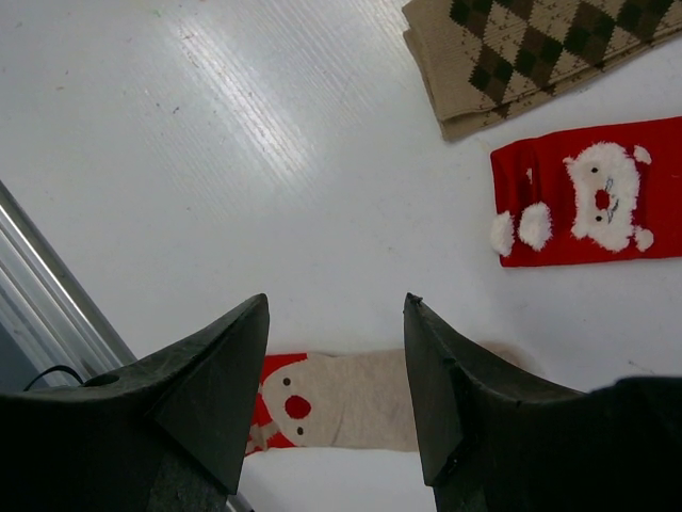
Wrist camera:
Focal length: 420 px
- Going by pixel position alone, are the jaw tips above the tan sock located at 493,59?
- No.
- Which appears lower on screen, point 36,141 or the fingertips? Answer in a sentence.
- The fingertips are lower in the picture.
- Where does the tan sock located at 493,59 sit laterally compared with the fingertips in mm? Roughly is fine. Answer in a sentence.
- Relative to the jaws, the side-to-side position of the tan sock located at 493,59 is 89 mm right.
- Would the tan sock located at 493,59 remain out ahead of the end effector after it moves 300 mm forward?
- no
